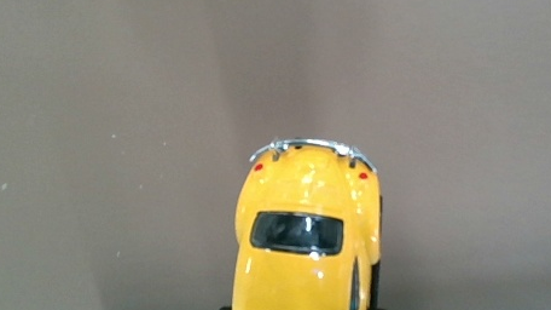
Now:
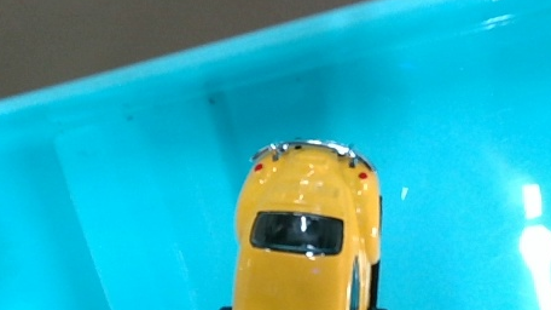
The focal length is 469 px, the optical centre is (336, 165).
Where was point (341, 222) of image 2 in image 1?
moved
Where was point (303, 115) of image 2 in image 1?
out of view
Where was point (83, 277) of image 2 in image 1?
out of view
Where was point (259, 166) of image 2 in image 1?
moved
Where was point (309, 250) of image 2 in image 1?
moved
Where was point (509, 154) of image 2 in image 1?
out of view
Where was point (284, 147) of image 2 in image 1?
moved
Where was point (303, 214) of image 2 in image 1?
moved
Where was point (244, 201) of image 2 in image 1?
moved
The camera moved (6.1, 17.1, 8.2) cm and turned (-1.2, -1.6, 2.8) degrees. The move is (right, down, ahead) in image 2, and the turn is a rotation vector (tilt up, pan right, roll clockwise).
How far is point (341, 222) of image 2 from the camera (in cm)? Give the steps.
Same point in image 1: it moved, so can't triangulate
Depth by eye ≈ 13.2 cm
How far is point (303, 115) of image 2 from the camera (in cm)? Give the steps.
Same point in image 1: out of view, so can't triangulate
Depth by eye ≈ 23.5 cm
